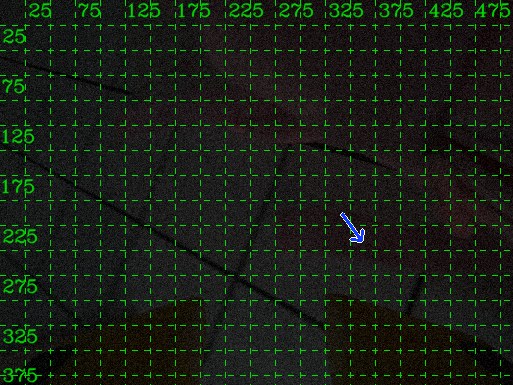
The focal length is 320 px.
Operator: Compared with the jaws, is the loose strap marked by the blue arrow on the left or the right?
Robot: right
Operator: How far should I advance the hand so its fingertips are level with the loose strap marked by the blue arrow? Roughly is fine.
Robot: around 0.08 m
